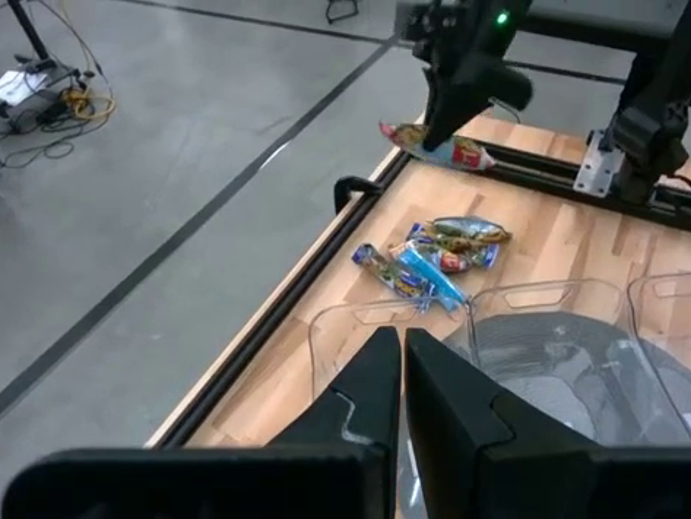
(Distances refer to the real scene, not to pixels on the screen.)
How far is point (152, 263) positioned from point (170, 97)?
1.359 meters

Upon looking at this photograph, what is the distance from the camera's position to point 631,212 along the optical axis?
712 mm

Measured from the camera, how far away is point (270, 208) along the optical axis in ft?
6.820

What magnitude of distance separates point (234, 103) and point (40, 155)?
3.475 ft

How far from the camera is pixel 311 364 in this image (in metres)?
0.591

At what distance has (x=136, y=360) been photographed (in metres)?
1.624

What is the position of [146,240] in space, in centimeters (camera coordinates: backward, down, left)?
(-202.3, -8.0, 84.2)

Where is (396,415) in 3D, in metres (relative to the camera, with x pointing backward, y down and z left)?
(-0.067, 0.022, -0.007)

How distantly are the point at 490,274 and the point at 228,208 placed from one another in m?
1.634

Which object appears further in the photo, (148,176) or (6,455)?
(148,176)

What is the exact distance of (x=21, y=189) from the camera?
2351 mm

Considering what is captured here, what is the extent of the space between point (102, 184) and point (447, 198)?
205.9cm

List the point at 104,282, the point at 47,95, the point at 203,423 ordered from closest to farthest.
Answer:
the point at 203,423
the point at 104,282
the point at 47,95

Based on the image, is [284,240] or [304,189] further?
[304,189]

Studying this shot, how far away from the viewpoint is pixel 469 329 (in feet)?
1.976

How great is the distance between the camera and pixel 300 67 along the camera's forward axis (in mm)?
2914

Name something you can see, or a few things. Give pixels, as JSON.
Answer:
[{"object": "bar", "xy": [449, 146]}]

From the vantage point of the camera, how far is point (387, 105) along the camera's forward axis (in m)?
2.529
